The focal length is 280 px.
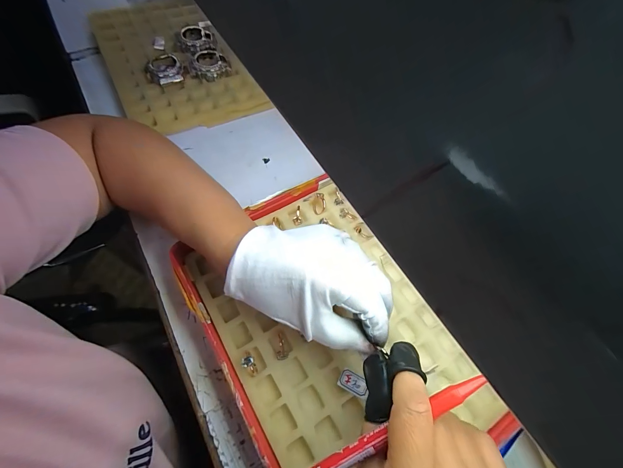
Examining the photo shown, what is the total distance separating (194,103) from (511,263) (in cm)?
64.2

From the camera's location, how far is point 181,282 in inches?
9.63

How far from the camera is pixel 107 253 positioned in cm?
72.8

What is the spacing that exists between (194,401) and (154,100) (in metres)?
0.342

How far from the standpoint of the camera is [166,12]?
0.422 meters

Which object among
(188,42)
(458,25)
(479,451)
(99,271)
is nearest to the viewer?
(479,451)

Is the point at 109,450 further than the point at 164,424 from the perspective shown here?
No

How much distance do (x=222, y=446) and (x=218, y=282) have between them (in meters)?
0.132

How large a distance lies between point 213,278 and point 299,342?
0.323 ft

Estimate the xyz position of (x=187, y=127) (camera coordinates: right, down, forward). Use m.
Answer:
(-0.155, -0.132, 0.355)

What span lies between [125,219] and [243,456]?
705 millimetres

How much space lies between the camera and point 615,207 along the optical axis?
47.6cm

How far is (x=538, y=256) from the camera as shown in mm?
555

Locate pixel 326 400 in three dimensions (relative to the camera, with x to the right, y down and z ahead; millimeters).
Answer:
(12, 134, 229)

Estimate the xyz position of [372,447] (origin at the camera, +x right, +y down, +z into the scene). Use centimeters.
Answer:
(3.3, 11.6, 15.5)

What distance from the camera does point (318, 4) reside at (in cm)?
27.5

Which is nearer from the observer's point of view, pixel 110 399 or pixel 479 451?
pixel 479 451

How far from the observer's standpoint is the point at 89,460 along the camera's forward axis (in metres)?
0.191

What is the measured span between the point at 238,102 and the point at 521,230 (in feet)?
1.829

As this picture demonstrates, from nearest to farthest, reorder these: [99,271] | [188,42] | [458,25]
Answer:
[458,25], [188,42], [99,271]

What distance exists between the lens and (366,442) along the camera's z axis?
156 millimetres

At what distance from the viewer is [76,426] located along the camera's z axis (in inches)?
7.25
